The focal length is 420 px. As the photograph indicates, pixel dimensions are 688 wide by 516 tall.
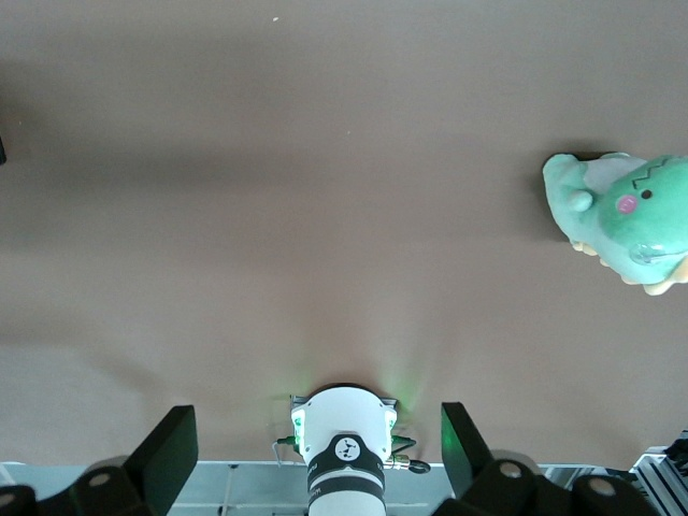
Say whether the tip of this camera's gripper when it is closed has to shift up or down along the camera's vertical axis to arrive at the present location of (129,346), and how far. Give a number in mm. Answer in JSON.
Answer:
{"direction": "down", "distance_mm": 79}

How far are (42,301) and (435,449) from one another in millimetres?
736

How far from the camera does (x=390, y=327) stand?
64.5 cm

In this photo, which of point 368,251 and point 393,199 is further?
point 368,251

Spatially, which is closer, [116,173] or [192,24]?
[192,24]

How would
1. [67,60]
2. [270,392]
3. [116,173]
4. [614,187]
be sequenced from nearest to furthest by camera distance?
1. [614,187]
2. [67,60]
3. [116,173]
4. [270,392]

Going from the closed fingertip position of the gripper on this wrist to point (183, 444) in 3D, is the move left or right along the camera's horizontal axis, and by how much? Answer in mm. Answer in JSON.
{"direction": "left", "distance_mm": 44}

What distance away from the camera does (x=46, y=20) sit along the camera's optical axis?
0.412 m

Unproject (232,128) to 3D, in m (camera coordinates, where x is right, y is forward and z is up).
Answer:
(-0.130, 0.474, 0.150)

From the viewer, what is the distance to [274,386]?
0.714 meters

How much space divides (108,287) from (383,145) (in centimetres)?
43.6

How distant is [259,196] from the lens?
521 millimetres

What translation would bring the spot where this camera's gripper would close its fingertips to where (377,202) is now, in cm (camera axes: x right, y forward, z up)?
(5.0, 36.5, 13.2)

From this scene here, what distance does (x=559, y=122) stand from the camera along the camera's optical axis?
475 mm

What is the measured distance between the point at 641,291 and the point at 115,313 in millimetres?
787

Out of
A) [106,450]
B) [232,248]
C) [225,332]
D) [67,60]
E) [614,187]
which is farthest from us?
[106,450]

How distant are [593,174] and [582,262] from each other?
0.612 feet

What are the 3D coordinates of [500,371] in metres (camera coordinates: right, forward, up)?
(0.261, 0.703, -0.190)

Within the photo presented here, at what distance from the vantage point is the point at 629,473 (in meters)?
0.881

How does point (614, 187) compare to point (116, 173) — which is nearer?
point (614, 187)

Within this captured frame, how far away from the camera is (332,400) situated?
699 millimetres

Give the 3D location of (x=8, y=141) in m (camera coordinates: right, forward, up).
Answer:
(-0.391, 0.476, 0.137)

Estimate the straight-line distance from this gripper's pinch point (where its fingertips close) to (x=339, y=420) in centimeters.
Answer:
54.3

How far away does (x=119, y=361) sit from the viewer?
2.218 feet

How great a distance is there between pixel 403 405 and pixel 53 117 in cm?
67.0

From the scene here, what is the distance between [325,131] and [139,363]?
493 mm

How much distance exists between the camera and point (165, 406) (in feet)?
2.429
